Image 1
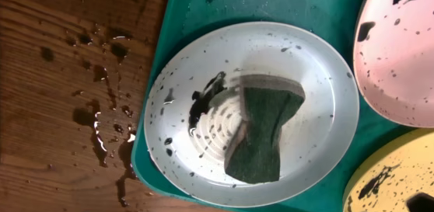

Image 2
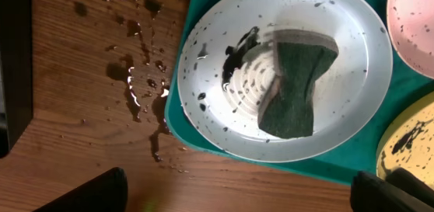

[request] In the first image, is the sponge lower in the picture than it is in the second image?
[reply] yes
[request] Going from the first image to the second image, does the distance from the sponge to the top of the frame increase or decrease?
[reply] decrease
